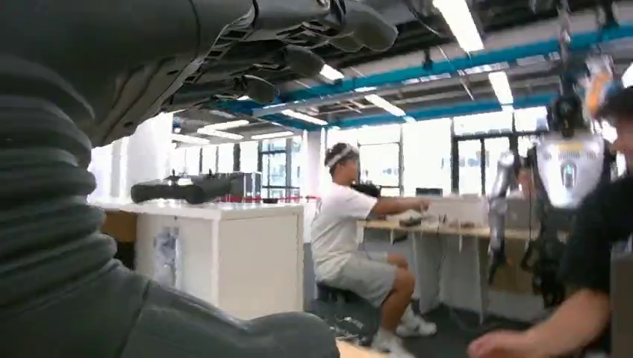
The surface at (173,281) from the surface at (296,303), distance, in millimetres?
398 mm
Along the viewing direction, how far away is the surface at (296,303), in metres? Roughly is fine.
Roughly 0.61 m from the viewpoint.
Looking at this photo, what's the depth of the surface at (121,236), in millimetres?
It's about 972 mm away.
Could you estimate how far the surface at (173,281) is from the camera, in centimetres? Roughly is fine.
Depth: 83 cm.
